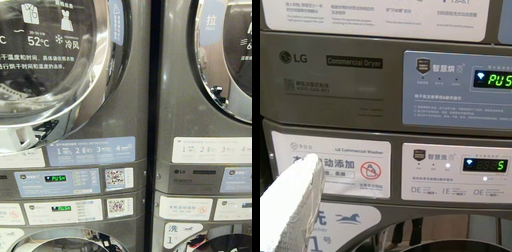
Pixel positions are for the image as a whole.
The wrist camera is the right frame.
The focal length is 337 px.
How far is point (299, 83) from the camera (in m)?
0.468
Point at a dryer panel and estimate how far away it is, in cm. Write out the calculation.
Pixel: (505, 89)
Endpoints: (473, 135), (478, 45)
Span in pixels = √((478 − 473)² + (135 − 45)²) = 90 px
True span ≈ 12.6 cm
Depth = focal length × true span ÷ span in pixels = 337 × 12.6 ÷ 90 = 47.2 cm
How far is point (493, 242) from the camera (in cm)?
62.4
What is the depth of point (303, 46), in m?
0.441
